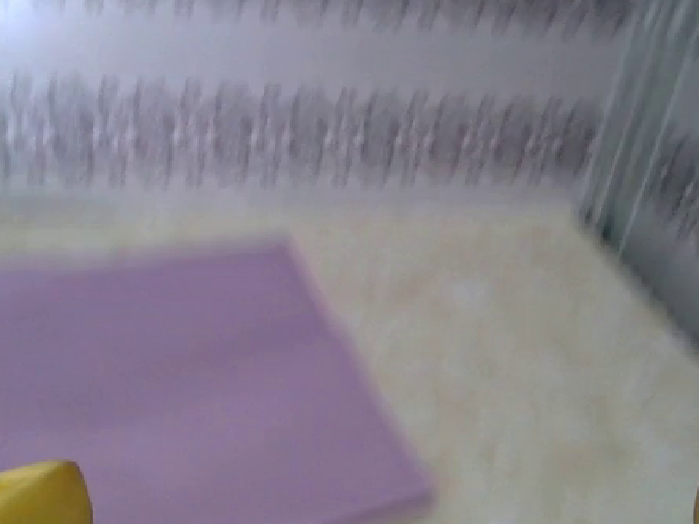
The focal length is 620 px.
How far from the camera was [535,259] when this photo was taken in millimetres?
515

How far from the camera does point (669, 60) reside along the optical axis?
48.5 cm

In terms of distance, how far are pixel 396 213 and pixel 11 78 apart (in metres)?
0.317

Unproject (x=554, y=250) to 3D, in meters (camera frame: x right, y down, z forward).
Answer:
(0.180, -0.010, 0.533)

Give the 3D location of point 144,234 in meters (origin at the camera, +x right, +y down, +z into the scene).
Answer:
(-0.163, -0.022, 0.504)

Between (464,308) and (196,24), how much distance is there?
0.284m

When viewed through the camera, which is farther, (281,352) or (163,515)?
(281,352)

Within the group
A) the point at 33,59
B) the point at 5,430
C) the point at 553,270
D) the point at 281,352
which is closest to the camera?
the point at 5,430

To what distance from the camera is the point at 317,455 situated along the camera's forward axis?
333 millimetres

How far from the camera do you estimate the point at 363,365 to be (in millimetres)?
395

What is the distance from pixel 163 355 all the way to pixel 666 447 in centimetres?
30.7

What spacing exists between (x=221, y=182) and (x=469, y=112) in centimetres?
21.6

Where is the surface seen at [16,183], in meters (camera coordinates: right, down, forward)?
(-0.259, -0.061, 0.499)

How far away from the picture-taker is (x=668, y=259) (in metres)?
0.504

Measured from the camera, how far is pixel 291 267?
0.481m

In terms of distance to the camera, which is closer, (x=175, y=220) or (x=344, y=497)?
(x=344, y=497)

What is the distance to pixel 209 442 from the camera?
336mm

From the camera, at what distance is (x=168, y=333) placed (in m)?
0.408

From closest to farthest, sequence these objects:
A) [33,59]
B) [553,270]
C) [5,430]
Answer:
[5,430] < [33,59] < [553,270]

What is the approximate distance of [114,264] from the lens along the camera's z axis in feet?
1.537

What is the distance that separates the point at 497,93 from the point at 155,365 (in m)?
0.344

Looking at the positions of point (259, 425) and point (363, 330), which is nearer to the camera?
point (259, 425)

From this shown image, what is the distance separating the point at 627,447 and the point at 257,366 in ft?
0.736
